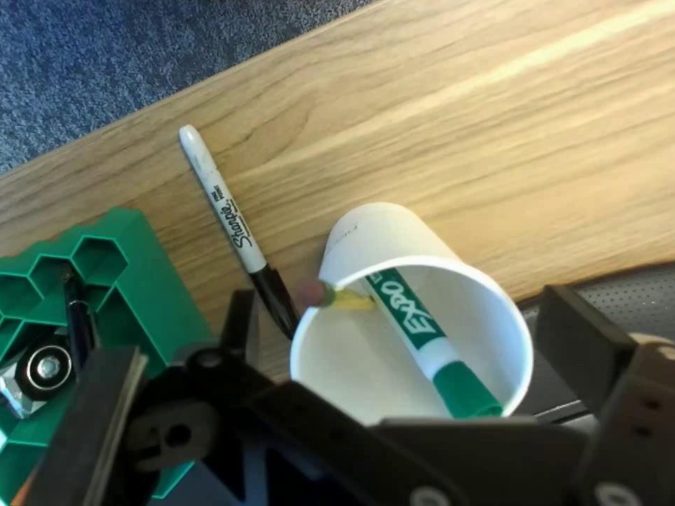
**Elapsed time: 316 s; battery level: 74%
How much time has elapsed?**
The elapsed time is 316 s.

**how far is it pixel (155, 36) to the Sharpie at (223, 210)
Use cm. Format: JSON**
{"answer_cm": 84.5}

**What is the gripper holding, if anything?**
The gripper doesn't appear to be holding anything.

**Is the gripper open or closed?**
It is open.

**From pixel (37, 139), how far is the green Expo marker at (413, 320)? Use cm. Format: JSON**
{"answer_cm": 107.3}

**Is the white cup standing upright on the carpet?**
No, the white cup isn't on the carpet.

